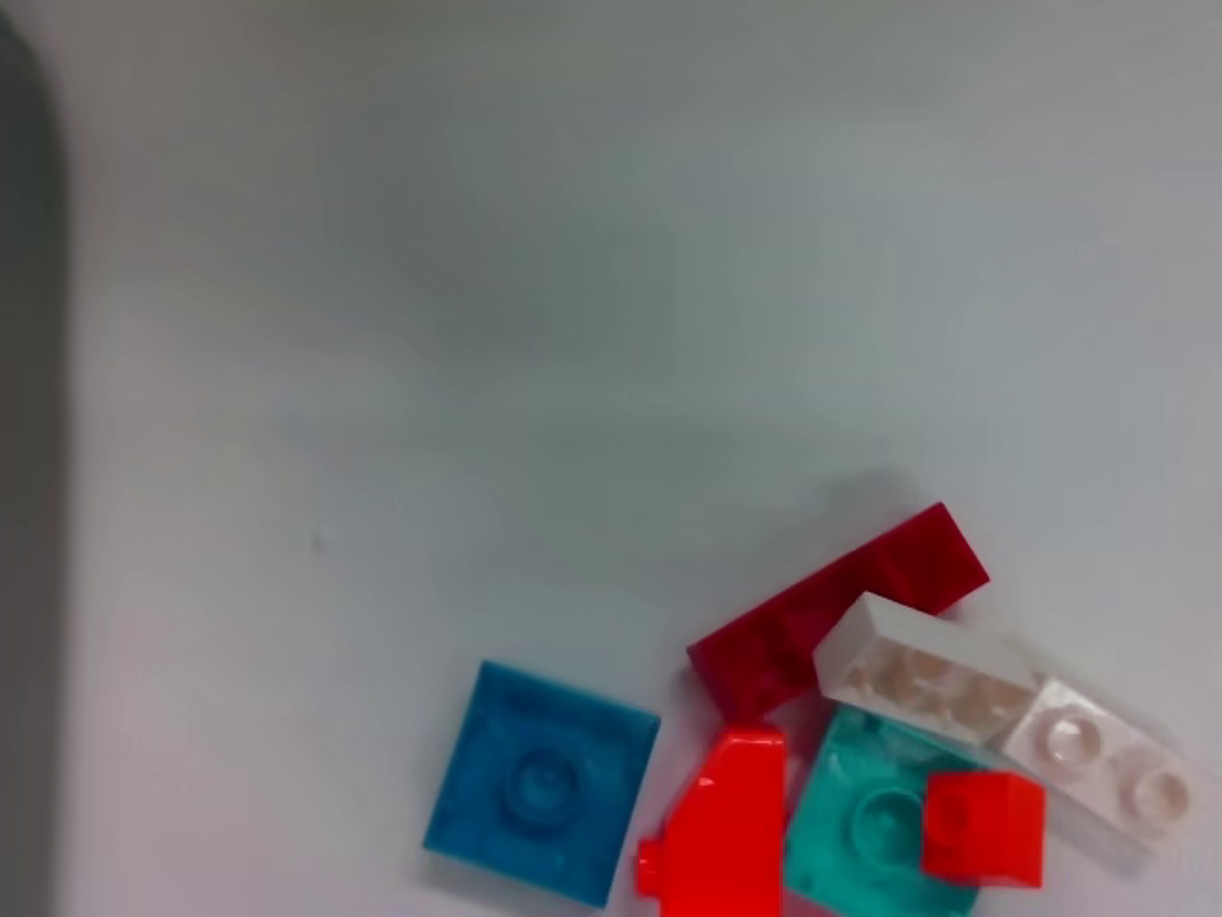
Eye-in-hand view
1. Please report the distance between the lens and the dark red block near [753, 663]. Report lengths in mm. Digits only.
191
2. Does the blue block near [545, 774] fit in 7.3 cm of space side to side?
yes
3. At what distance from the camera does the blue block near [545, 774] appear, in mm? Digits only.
193
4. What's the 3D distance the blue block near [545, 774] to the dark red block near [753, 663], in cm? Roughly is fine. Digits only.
4
